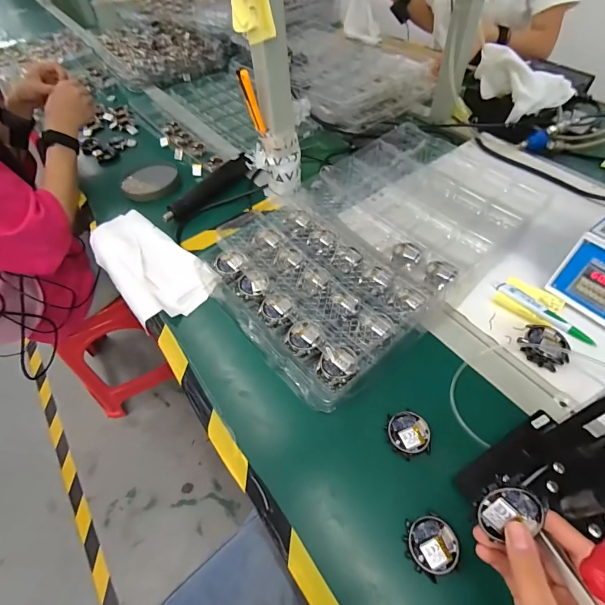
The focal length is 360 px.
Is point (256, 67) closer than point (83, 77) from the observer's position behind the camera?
Yes

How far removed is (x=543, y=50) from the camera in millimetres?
985

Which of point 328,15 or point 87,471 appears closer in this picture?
point 87,471

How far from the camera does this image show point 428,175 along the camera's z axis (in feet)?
2.09

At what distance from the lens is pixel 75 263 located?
0.75 meters

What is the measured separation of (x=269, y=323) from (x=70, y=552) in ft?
3.42

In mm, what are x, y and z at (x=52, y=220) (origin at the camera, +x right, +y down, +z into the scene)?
(-453, -150, 645)

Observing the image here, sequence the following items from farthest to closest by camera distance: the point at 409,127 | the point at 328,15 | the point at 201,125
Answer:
1. the point at 328,15
2. the point at 201,125
3. the point at 409,127

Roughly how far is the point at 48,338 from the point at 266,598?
74.2 cm

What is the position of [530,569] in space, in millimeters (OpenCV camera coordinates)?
(157, 184, 244)

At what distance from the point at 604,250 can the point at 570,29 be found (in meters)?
1.02

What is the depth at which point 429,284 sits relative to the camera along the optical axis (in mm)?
492

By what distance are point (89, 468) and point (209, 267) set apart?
0.96 meters

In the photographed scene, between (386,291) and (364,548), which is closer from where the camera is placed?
(386,291)

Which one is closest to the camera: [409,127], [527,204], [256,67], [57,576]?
[256,67]

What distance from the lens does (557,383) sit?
422 mm

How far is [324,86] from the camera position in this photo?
84.0 centimetres

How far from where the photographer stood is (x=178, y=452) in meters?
1.14

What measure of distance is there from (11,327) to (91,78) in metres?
0.78

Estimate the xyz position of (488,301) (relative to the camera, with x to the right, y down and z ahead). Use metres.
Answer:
(0.259, -0.002, 0.495)

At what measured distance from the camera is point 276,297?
500 millimetres

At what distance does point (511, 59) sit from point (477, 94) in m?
0.08

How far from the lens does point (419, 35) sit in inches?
46.73
